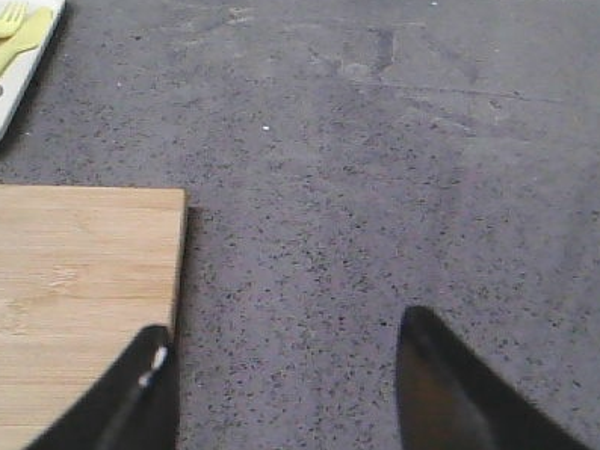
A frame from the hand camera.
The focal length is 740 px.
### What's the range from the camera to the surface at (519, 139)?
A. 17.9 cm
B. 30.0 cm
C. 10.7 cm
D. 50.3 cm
D

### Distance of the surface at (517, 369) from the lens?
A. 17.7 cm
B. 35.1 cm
B

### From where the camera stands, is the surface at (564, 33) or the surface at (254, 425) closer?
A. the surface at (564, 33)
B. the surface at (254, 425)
B

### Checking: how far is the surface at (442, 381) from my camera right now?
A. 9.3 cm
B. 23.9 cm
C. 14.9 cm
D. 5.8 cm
A

